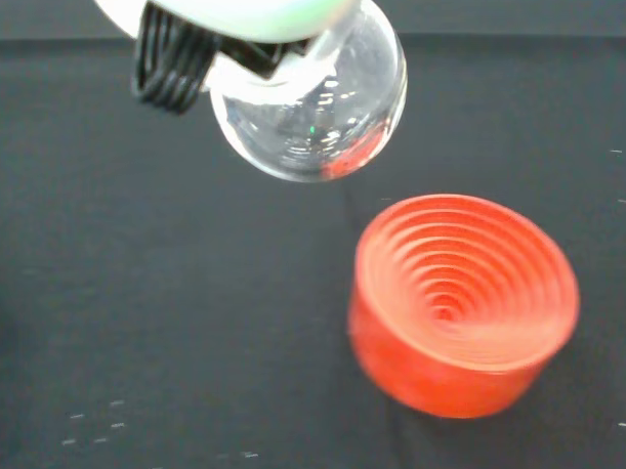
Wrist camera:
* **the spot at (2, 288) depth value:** 31.7 centimeters
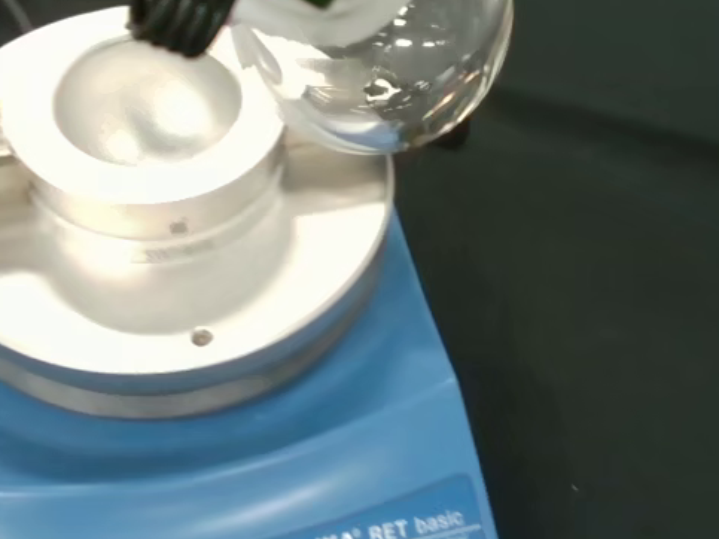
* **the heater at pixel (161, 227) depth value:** 24.9 centimeters
